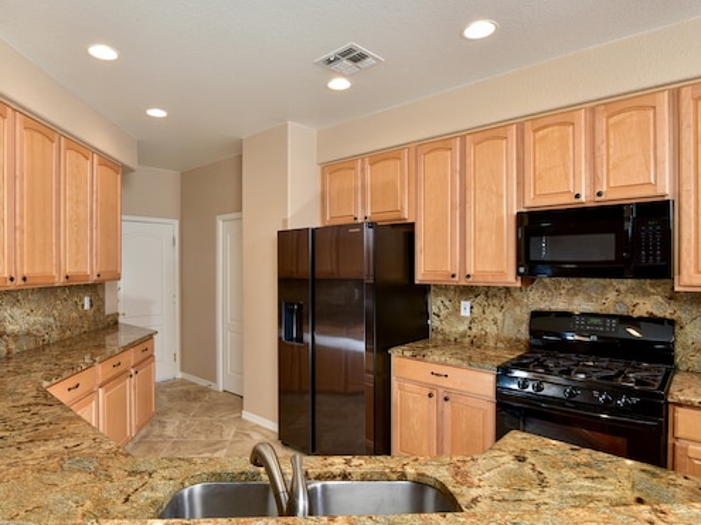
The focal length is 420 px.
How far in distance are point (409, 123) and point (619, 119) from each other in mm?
1303

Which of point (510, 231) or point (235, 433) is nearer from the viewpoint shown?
point (510, 231)

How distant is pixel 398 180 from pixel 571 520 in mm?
2722

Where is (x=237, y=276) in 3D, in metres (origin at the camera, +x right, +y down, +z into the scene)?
(-1.31, 0.16, 4.77)

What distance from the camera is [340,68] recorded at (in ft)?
8.63

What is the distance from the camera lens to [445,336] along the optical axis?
338 centimetres

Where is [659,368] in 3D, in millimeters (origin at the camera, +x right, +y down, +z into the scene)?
(1687, 586, 2467)

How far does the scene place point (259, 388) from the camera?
3853mm

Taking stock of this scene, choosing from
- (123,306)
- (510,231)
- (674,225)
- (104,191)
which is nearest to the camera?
(674,225)

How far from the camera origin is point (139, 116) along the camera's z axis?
3.36m

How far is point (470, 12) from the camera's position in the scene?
2.12 meters

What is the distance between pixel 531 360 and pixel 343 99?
7.16 feet

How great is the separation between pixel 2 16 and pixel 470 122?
106 inches

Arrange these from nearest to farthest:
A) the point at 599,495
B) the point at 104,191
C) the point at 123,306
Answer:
1. the point at 599,495
2. the point at 104,191
3. the point at 123,306

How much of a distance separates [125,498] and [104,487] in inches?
4.0

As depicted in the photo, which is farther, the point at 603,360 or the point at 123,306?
the point at 123,306

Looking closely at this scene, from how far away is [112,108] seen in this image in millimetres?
3165

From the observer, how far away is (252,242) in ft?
12.7

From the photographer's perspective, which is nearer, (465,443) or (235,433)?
(465,443)

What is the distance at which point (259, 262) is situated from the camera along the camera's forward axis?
3.83 metres

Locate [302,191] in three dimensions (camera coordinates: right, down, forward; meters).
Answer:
(-0.43, -0.61, 3.67)

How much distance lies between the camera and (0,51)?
2.13m

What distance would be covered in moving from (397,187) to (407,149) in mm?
291
